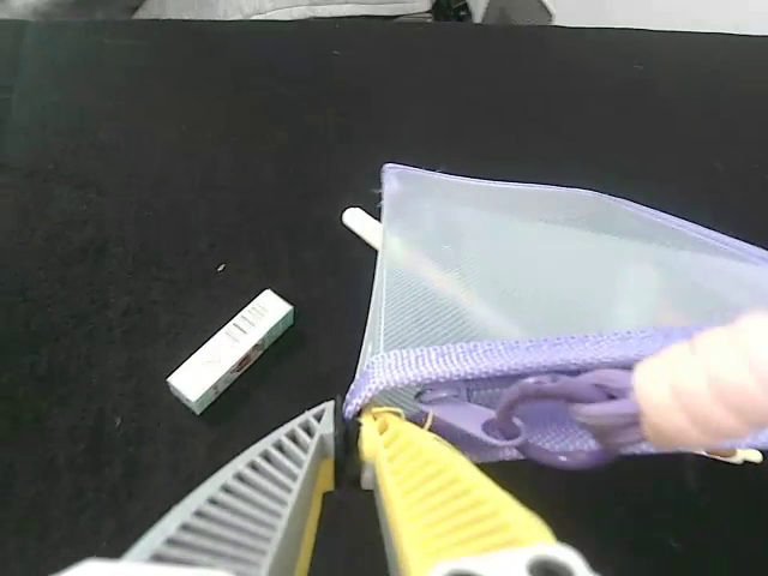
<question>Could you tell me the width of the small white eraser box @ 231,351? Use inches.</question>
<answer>Roughly 0.8 in</answer>
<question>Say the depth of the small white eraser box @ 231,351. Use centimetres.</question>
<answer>Roughly 22.6 cm</answer>
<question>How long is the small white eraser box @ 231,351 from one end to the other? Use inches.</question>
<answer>Roughly 2.3 in</answer>
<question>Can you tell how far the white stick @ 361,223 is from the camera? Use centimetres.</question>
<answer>Roughly 28.4 cm</answer>
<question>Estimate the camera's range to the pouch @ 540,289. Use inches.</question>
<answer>Roughly 9.9 in</answer>
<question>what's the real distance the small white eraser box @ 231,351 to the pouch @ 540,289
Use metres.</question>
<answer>Roughly 0.141 m</answer>
